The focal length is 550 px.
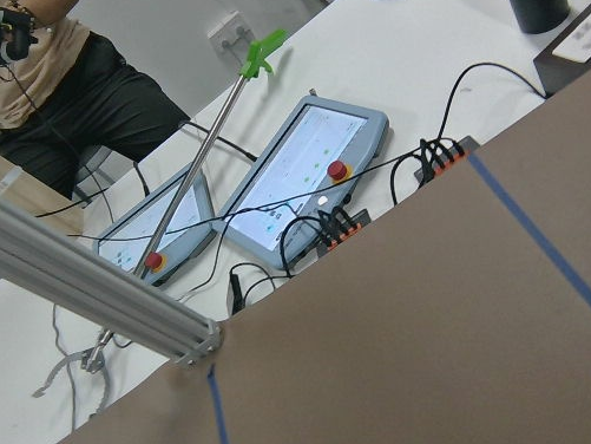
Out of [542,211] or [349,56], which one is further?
[349,56]

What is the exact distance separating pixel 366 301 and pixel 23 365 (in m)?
0.875

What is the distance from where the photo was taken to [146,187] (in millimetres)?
1201

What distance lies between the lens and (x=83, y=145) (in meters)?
1.592

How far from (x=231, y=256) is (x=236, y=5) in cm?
173.4

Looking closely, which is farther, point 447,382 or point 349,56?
point 349,56

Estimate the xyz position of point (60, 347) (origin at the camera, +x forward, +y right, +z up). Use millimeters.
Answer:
(1089, -469, -251)

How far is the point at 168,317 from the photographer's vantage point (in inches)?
24.46

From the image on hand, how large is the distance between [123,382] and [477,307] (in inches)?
25.35

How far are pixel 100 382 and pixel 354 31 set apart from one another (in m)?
0.803

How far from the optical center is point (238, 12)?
234.9 centimetres

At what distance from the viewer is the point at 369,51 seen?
1.007m

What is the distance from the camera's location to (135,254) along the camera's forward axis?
3.468 ft

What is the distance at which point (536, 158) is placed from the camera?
561mm

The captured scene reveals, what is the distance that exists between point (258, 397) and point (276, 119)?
605 mm

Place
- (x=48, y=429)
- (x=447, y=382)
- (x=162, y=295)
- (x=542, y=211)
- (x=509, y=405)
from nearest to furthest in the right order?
(x=509, y=405) < (x=447, y=382) < (x=542, y=211) < (x=162, y=295) < (x=48, y=429)

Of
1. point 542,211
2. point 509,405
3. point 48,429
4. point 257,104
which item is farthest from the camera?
point 257,104

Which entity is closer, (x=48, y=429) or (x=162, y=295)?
(x=162, y=295)

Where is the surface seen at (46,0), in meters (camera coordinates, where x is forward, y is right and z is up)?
(1.366, -0.614, 0.546)

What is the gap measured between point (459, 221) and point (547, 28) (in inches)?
15.31

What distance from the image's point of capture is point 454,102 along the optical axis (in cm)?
81.5

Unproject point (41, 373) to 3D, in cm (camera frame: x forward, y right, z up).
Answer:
(108.3, -50.4, -30.2)

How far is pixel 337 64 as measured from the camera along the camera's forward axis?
104.4 cm
